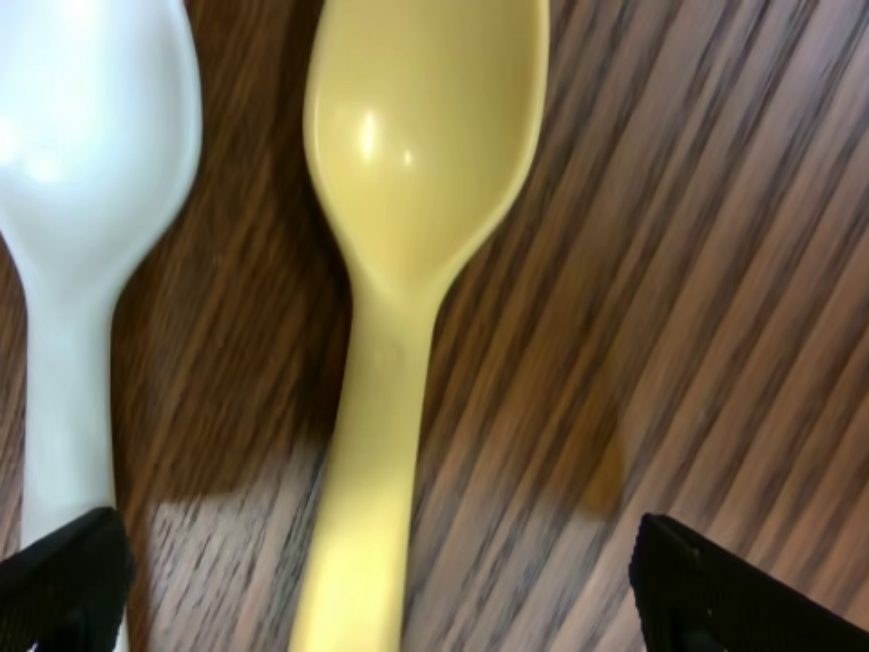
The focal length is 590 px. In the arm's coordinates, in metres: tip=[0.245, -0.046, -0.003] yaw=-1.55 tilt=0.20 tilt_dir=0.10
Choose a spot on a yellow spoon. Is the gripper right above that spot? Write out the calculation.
Yellow spoon: pixel (428, 66)
Spot straight below the gripper: (379, 539)
Offset right in the picture ≈ 0.006 m
Offset up in the picture ≈ 0.072 m
Picture right, in the arm's axes = (cos(yaw), sin(yaw)) = (cos(-1.55), sin(-1.55)) = (0.021, -1.000)
Picture up, in the arm's axes = (-sin(yaw), cos(yaw)) = (1.000, 0.021)
Move = offset right · picture right + offset up · picture up = 0.006 · (0.021, -1.000) + 0.072 · (1.000, 0.021) = (0.072, -0.004) m
Target = tip + move = (0.245, -0.046) + (0.072, -0.004) = (0.317, -0.050) m
Length of the move = √(0.072² + (-0.004)²) = 0.072 m
Lined up (within 0.02 m)? 0.072 ≥ 0.02, so no
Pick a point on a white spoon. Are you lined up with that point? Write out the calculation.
White spoon: pixel (82, 64)
Spot straight below the gripper: (379, 539)
Offset right in the picture ≈ -0.041 m
Offset up in the picture ≈ 0.072 m
Picture right, in the arm's axes = (cos(yaw), sin(yaw)) = (cos(-1.55), sin(-1.55)) = (0.021, -1.000)
Picture up, in the arm's axes = (-sin(yaw), cos(yaw)) = (1.000, 0.021)
Move = offset right · picture right + offset up · picture up = -0.041 · (0.021, -1.000) + 0.072 · (1.000, 0.021) = (0.071, 0.043) m
Target = tip + move = (0.245, -0.046) + (0.071, 0.043) = (0.316, -0.003) m
Length of the move = √(0.071² + 0.043²) = 0.083 m
Lined up (within 0.02 m)? 0.083 ≥ 0.02, so no
